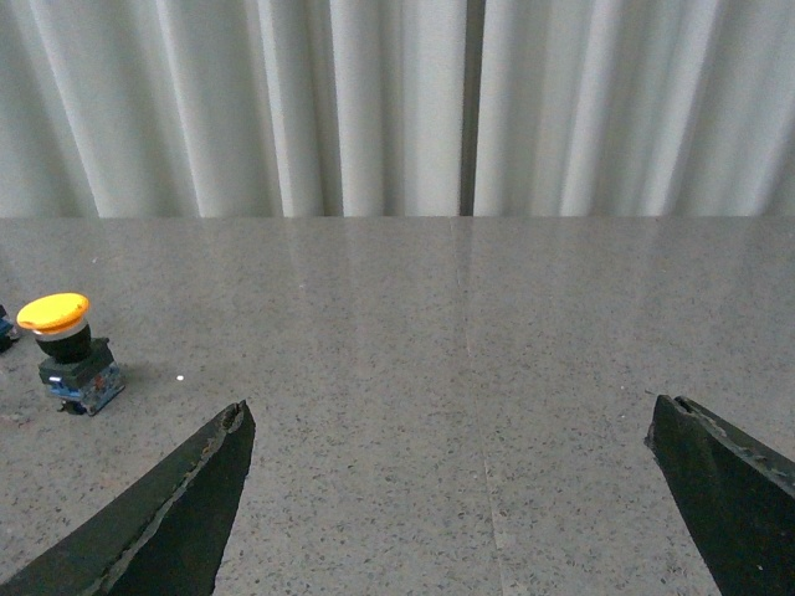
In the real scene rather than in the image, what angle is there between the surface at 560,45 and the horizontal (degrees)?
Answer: 87
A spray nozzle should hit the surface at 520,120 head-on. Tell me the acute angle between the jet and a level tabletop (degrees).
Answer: 0
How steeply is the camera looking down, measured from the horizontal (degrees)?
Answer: 30
